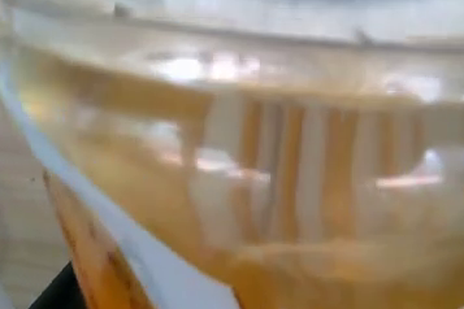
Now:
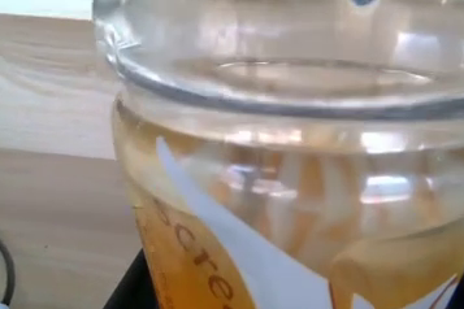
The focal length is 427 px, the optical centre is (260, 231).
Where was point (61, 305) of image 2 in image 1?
[47, 240]
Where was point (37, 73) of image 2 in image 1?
out of view
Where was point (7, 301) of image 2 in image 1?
out of view
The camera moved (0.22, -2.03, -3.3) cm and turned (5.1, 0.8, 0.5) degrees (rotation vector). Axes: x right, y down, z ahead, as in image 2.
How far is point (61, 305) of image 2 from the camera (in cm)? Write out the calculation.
In image 1: (47, 240)
Lens distortion: small
With the camera's turn undone = (47, 240) rotated by (-5.1, -0.8, -0.5) degrees = (38, 280)
Disparity in y = 280 - 305 = -25 px
Pixels from centre = 280 - 231 = 49 px
Depth = (focal length × move down - pixels from centre × move ahead) / disparity = (427 × (-2.03) - 49 × (-3.3)) / (-25) = (-866.81 - (-161.7)) / (-25) = -705.11 / (-25) = 28.2 cm
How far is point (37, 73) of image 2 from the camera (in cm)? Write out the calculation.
In image 1: out of view, so can't triangulate
Depth by eye ≈ 41.2 cm
